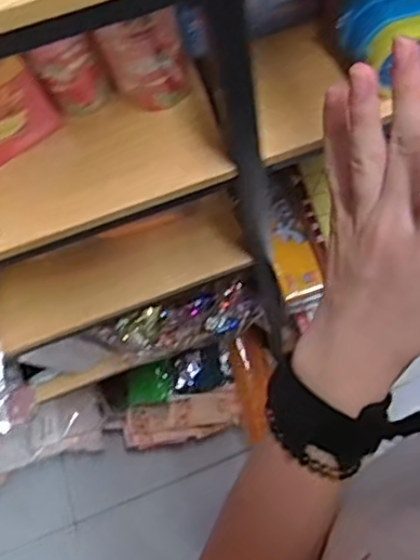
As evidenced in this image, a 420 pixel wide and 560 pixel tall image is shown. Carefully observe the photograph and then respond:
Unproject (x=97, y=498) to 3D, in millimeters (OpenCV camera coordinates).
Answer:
(-232, 451, 1551)

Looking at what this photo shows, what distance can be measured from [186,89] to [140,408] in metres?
0.913

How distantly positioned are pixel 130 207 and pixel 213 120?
0.104 m

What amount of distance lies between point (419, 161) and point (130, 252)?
1.885 ft

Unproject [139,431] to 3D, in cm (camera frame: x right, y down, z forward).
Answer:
(-13.4, 29.1, 141.4)

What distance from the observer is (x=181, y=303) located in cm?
93.0

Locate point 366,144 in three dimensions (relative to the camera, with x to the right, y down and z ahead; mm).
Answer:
(67, -57, 269)

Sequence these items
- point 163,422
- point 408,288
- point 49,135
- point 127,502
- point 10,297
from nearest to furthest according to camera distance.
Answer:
point 408,288 < point 49,135 < point 10,297 < point 163,422 < point 127,502

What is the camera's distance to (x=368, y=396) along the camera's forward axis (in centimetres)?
32.2

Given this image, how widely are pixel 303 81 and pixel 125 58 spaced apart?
16.4cm

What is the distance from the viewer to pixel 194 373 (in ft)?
4.559

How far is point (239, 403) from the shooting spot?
4.533 ft

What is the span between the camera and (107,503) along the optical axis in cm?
154.7

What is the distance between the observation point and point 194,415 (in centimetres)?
137.7

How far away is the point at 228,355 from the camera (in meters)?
1.395

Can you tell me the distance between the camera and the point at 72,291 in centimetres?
81.1

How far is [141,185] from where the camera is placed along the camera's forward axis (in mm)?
563

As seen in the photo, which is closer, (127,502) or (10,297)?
(10,297)

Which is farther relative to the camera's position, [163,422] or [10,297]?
[163,422]

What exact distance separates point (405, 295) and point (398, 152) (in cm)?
6.6

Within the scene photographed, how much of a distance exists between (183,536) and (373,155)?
4.550 ft

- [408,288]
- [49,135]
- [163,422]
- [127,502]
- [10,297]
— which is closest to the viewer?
[408,288]
